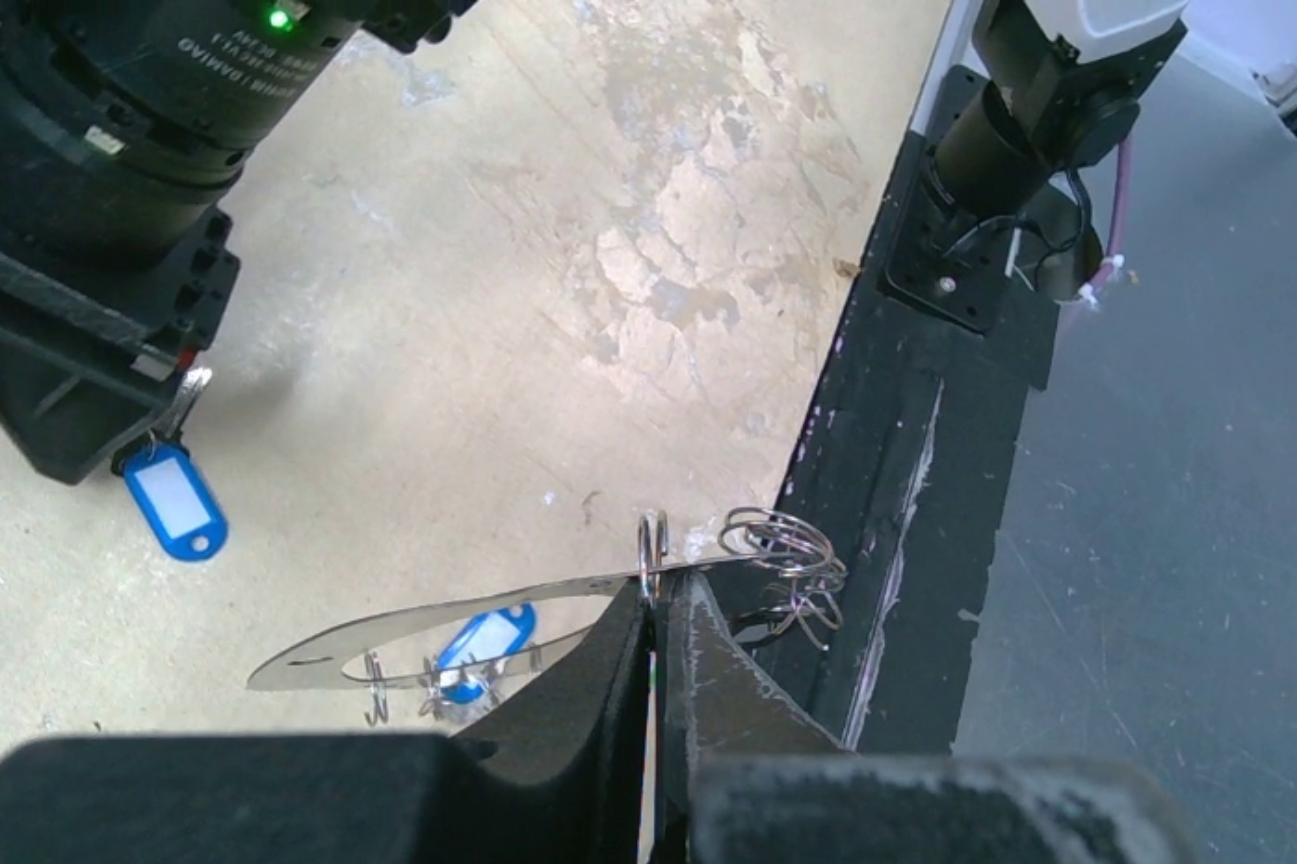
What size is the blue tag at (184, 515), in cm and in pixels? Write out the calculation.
True size ≈ 4.9 cm
Opposite edges: (144, 450), (209, 556)
Size in pixels = √((209 − 144)² + (556 − 450)²) = 124 px
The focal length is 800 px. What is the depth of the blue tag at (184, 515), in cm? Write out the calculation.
Depth = focal length × true size ÷ size in pixels = 800 × 4.9 ÷ 124 = 31.6 cm
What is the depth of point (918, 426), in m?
0.42
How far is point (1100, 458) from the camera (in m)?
0.45
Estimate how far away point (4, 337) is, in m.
0.22
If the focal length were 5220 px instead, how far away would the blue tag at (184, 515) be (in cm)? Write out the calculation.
Depth = focal length × true size ÷ size in pixels = 5220 × 4.9 ÷ 124 = 206.3 cm
